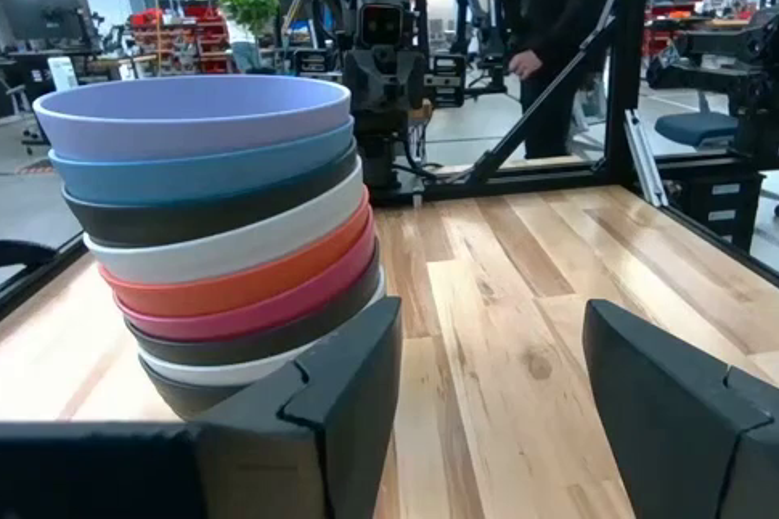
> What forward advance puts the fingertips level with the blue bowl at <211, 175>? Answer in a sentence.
Moving straight along its axis, the tool tip reaches the level of the blue bowl at <211, 175> after 11.7 centimetres.
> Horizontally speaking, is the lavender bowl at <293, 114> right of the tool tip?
no
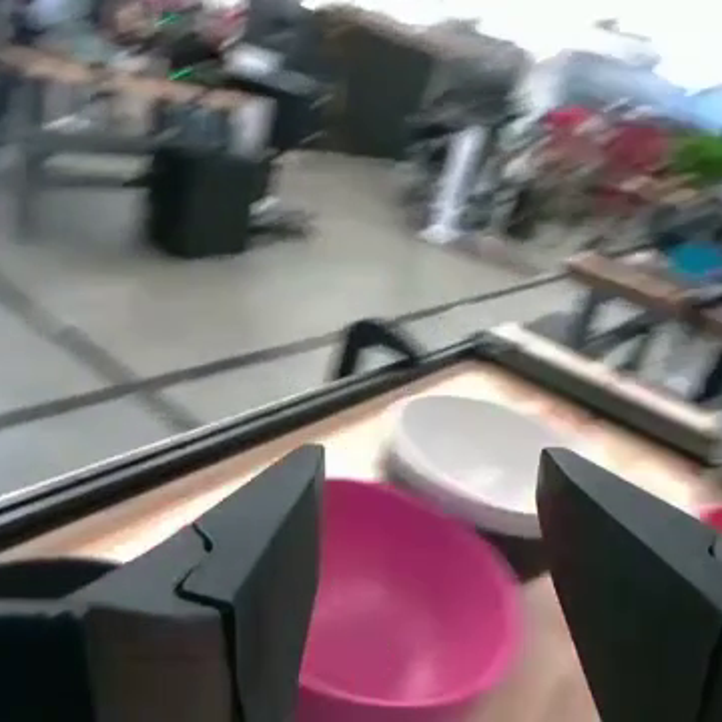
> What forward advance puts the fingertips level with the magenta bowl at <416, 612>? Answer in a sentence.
Moving straight along its axis, the tool tip reaches the level of the magenta bowl at <416, 612> after 20.6 centimetres.
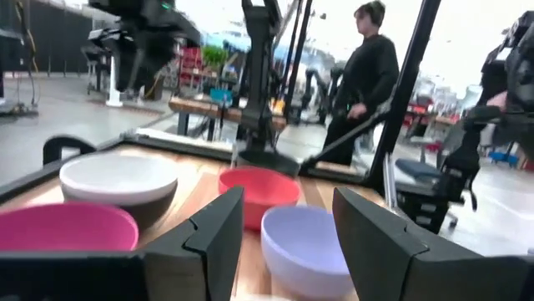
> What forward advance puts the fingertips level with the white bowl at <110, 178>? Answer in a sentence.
Moving straight along its axis, the tool tip reaches the level of the white bowl at <110, 178> after 30.1 centimetres.
